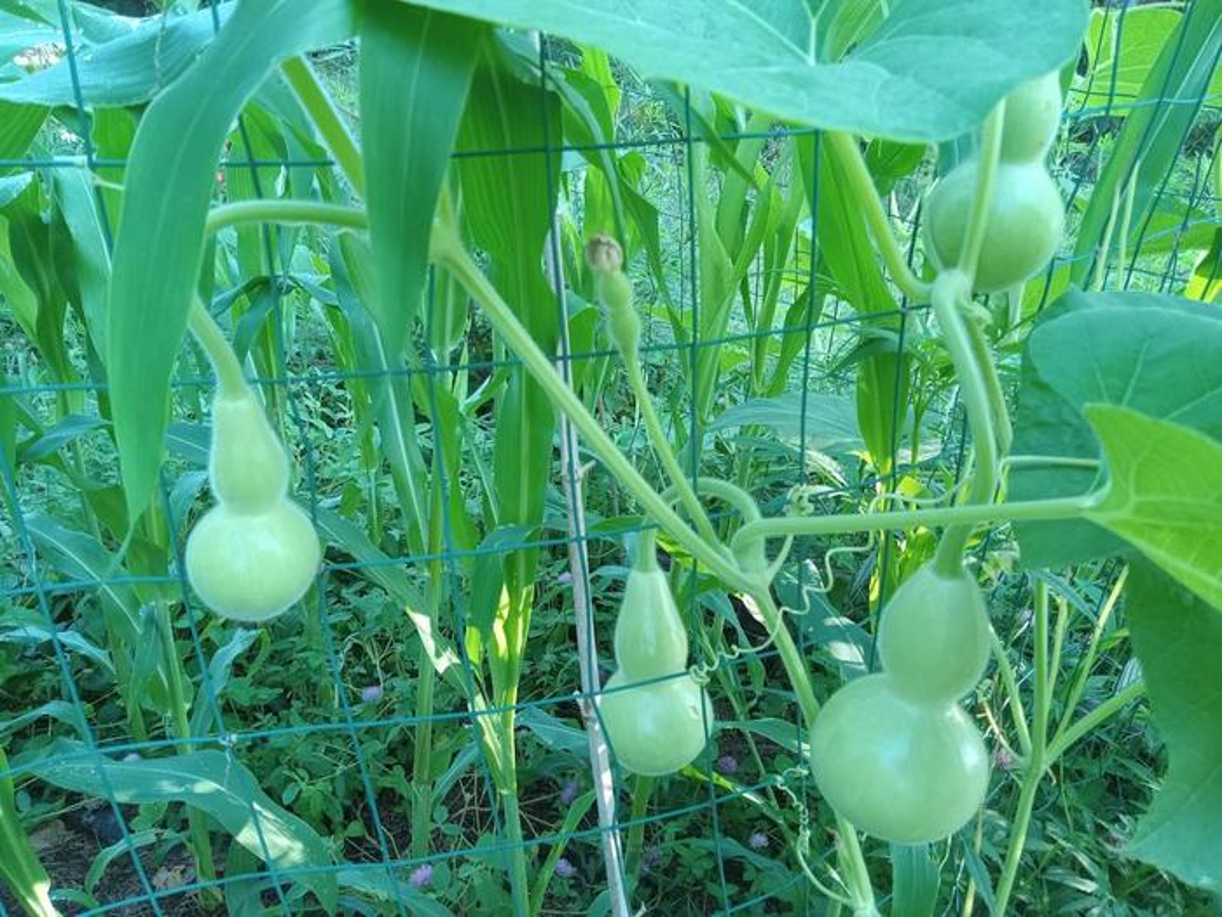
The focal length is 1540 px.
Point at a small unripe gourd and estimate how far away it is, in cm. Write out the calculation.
Location: (250, 521)
Edge pixels: (241, 395), (255, 620)
Size in pixels = √((255 - 241)² + (620 - 395)²) = 225 px
Physical size ≈ 10.3 cm
Distance = focal length × physical size / size in pixels = 1540 × 10.3 / 225 = 70.5 cm
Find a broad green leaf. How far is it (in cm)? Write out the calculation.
Location: (521, 280)
Edge pixels: (489, 39), (510, 673)
Size in pixels = √((510 - 489)² + (673 - 39)²) = 634 px
Physical size ≈ 38.9 cm
Distance = focal length × physical size / size in pixels = 1540 × 38.9 / 634 = 94.5 cm
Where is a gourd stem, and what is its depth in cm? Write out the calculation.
Location: (922, 517)
Edge pixels: (737, 531), (1093, 503)
Size in pixels = √((1093 - 737)² + (531 - 503)²) = 357 px
Physical size ≈ 15.1 cm
Distance = focal length × physical size / size in pixels = 1540 × 15.1 / 357 = 65.1 cm
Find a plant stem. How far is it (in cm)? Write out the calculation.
Location: (576, 406)
Edge pixels: (433, 231), (734, 587)
Size in pixels = √((734 - 433)² + (587 - 231)²) = 466 px
Physical size ≈ 22.0 cm
Distance = focal length × physical size / size in pixels = 1540 × 22.0 / 466 = 72.7 cm
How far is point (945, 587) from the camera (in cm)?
68.2
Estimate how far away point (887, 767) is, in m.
0.700
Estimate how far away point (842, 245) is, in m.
1.099
